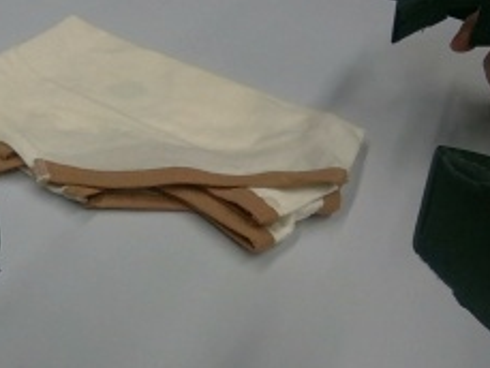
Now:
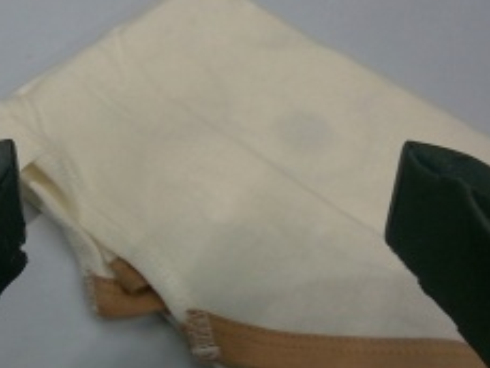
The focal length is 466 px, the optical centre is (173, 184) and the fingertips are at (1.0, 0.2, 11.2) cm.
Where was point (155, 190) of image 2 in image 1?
[28, 118]
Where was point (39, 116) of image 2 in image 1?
out of view
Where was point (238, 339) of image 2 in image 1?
[62, 172]
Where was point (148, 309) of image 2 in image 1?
[14, 164]
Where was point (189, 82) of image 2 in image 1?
[57, 70]
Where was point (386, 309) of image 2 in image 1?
[153, 156]
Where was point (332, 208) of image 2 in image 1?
[135, 121]
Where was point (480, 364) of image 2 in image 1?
[203, 175]
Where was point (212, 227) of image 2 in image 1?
[59, 130]
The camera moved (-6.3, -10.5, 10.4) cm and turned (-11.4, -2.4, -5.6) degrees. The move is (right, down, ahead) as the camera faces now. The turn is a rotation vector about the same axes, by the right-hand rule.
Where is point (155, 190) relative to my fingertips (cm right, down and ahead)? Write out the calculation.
Same point in image 1: (28, 118)
Lens distortion: small
Corrected for the turn = (28, 118) rotated by (11.4, 2.4, 5.6) degrees = (54, 7)
Disparity in y = 7 - 190 = -183 px
Pixels from centre = 7 - 184 = -177 px
Depth = (focal length × move down - pixels from centre × move ahead) / disparity = (466 × (-10.5) - (-177) × 10.4) / (-183) = (-4893 - (-1840.8)) / (-183) = -3052.2 / (-183) = 16.7 cm
Right of the camera = (x - centre x) × depth / focal length = (155 - 173) × 16.7 / 466 = -0.6 cm
Down from the camera = (y - centre y) × depth / focal length = (190 - 184) × 16.7 / 466 = 0.2 cm
Offset = (right, down, depth) - fingertips = (-0.6, 0.2, 16.7) - (1.0, 0.2, 11.2) = (-1.6, 0.0, 5.5) cm
If I closed now, would that point be between the fingertips? no
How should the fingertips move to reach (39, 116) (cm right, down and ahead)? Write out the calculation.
Same point in image 1: out of view, so can't triangulate
Estimated depth ≈ 17.1 cm
Right of the camera = (x - centre x) × depth / focal length = (39 - 173) × 17.1 / 466 = -4.9 cm
Down from the camera = (y - centre y) × depth / focal length = (116 - 184) × 17.1 / 466 = -2.5 cm
Offset = (right, down, depth) - fingertips = (-4.9, -2.5, 17.1) - (1.0, 0.2, 11.2) = (-5.9, -2.7, 5.9) cm
If I closed now, would that point be between the fingertips? no
